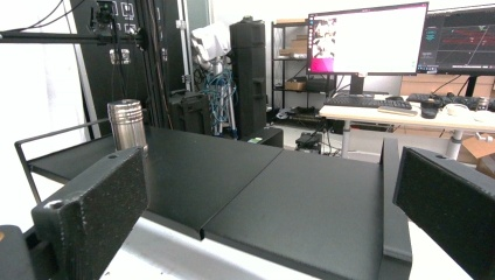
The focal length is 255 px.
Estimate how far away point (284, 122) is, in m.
3.339
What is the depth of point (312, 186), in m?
0.276
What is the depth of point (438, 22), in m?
1.310
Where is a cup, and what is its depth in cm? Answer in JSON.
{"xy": [126, 125], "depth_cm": 32.6}
